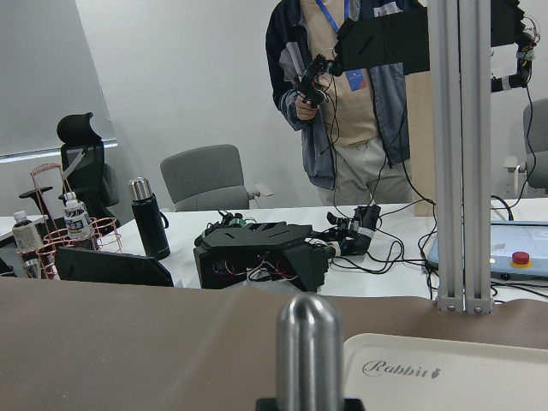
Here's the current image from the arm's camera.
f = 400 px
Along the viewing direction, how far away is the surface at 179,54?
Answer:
8.7 ft
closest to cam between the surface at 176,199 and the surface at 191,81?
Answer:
the surface at 176,199
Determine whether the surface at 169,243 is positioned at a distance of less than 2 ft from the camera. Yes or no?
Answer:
no
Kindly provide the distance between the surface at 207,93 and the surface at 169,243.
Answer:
5.4 ft
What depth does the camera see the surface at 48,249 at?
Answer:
3.8 ft
